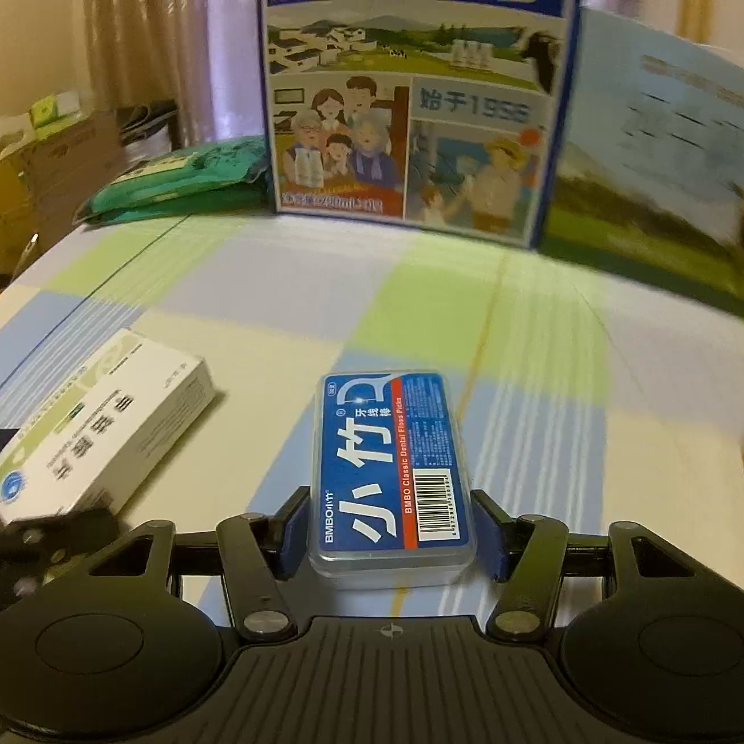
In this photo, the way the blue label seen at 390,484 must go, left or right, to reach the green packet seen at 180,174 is left.
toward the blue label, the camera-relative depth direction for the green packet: closer
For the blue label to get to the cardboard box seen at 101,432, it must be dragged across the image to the left.
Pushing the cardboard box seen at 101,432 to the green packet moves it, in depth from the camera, farther
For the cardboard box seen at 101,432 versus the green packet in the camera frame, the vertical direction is down.
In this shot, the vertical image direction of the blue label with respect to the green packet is down.
